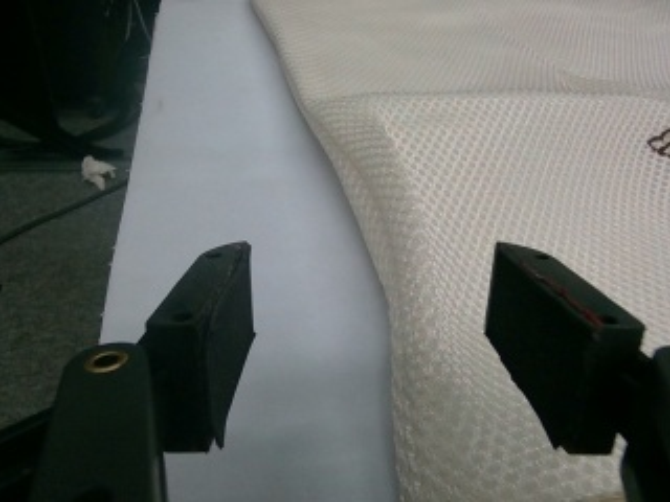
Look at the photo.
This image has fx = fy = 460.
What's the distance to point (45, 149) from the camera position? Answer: About 1.207 m
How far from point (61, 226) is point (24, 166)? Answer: About 0.281 m
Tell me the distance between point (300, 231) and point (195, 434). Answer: About 0.114 m
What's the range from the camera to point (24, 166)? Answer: About 1.178 m
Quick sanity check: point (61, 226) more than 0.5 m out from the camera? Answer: Yes
